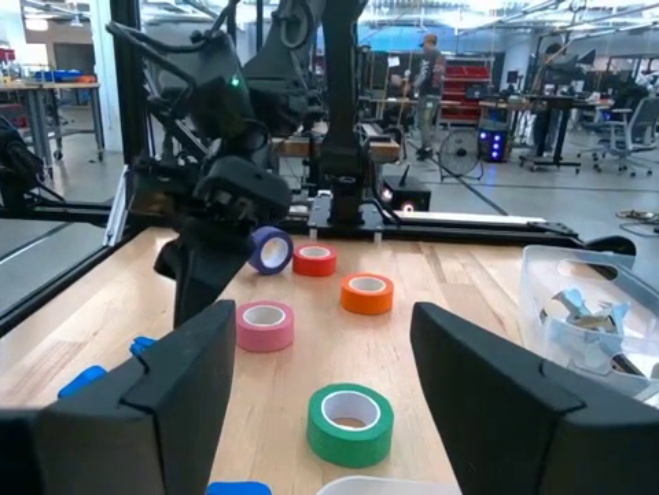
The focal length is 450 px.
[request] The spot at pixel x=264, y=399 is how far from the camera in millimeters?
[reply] The camera is 362 millimeters from the spot at pixel x=264, y=399.
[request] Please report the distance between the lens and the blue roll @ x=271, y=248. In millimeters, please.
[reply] I'd say 609 millimeters.
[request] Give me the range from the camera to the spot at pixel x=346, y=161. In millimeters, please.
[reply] Maybe 705 millimeters.
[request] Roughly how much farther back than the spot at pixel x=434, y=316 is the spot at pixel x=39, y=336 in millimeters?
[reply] 325 millimeters, approximately.
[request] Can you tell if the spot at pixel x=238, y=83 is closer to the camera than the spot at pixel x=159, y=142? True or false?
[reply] True.
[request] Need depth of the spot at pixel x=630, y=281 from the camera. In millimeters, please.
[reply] That's 491 millimeters.
